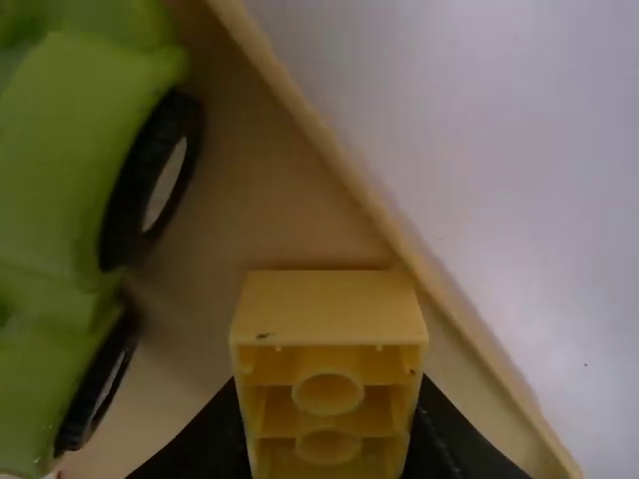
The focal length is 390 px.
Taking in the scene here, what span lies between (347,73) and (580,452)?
0.445ft

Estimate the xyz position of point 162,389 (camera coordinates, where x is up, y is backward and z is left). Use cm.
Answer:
(-4.0, -10.5, 4.5)

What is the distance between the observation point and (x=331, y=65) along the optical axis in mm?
65

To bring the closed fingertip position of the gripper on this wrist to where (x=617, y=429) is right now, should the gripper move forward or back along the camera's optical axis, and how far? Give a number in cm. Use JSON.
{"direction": "forward", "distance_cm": 2.2}

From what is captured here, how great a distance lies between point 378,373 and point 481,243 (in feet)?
0.120

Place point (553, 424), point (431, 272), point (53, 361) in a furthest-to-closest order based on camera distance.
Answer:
point (553, 424), point (431, 272), point (53, 361)

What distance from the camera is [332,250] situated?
8.4 cm

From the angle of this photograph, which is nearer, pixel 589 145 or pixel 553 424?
pixel 589 145

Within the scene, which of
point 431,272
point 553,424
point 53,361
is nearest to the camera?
point 53,361

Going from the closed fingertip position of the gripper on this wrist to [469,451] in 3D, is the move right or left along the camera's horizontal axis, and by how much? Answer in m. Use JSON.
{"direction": "right", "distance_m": 0.020}

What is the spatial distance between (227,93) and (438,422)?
67mm

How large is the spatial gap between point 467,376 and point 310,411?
0.173ft

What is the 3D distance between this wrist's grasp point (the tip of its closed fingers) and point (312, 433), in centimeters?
1.8

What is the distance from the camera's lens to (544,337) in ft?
0.319

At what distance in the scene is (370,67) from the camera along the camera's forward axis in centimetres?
6.6

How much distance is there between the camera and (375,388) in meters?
0.074

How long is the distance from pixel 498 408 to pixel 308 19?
0.357ft

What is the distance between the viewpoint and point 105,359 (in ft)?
0.242

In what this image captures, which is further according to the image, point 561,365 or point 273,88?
point 561,365

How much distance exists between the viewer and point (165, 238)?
0.270ft

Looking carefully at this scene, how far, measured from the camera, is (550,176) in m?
0.075

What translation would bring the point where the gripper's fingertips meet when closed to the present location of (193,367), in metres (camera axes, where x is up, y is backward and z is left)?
(0.002, -0.007, 0.036)

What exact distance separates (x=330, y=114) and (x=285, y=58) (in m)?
0.012

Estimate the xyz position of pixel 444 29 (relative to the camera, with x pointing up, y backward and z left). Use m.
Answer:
(0.035, -0.063, -0.019)

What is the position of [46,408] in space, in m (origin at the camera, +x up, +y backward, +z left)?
(-0.027, -0.064, 0.047)

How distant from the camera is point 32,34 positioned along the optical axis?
1.77 inches
